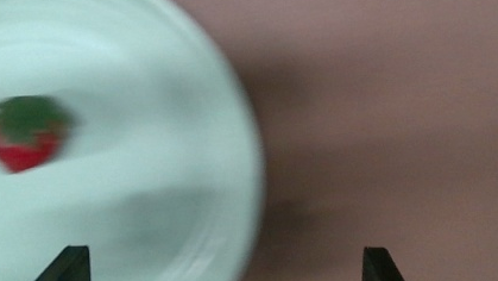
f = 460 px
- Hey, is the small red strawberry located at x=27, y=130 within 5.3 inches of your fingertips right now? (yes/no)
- yes
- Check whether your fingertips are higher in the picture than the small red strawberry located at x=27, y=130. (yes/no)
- no
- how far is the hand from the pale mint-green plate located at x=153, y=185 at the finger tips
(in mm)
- approximately 67 millimetres
